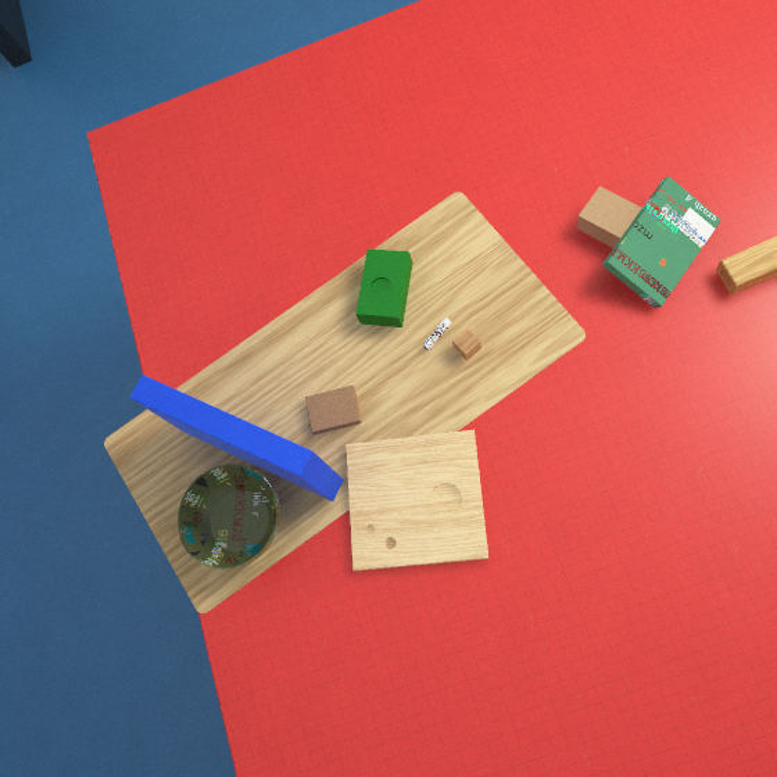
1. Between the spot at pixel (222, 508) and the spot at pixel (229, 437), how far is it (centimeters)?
15.5
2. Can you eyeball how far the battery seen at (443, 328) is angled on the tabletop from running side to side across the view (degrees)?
51
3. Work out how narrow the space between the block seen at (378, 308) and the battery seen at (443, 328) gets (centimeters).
3.6
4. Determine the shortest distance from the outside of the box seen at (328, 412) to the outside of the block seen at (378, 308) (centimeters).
8.3
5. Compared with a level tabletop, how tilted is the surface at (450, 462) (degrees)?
0
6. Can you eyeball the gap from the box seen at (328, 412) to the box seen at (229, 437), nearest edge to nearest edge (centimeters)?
3.4
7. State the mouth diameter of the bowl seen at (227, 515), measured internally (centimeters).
11.4
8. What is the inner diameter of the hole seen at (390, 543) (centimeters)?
1.3
